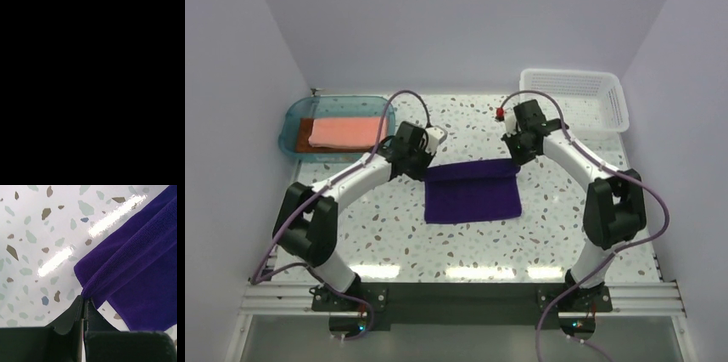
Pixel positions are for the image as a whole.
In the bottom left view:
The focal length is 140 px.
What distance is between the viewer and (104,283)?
0.498 feet

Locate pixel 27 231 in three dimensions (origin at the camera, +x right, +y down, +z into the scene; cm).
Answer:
(-9.1, -6.2, 21.5)

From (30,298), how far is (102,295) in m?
0.135

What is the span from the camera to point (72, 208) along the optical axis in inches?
7.99

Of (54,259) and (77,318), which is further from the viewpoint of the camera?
(54,259)

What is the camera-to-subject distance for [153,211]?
187 mm

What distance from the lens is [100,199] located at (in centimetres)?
19.8

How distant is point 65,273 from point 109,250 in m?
0.076

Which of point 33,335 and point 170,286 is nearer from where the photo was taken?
point 33,335

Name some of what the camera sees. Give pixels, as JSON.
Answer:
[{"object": "deep purple terry-cloth towel", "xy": [149, 266]}]

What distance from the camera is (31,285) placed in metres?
0.232

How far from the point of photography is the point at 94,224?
0.205 metres

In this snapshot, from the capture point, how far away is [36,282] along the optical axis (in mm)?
230

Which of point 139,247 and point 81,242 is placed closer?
point 139,247

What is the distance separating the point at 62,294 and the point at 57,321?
15.0 centimetres

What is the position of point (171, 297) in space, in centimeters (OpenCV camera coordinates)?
(12.6, 3.7, 21.2)

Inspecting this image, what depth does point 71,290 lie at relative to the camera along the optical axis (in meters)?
0.228

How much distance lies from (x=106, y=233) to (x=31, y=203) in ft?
0.380
